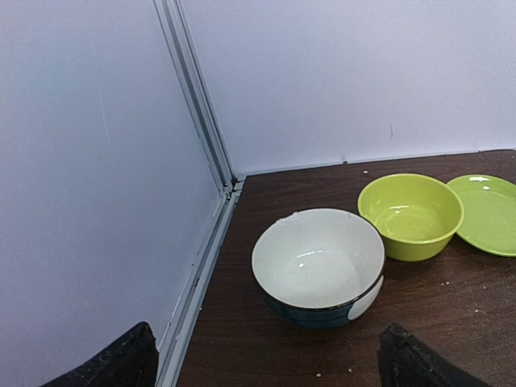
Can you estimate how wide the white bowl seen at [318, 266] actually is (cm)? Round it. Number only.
10
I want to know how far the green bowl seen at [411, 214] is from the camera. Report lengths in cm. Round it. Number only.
29
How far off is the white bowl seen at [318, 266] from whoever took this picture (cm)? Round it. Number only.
25
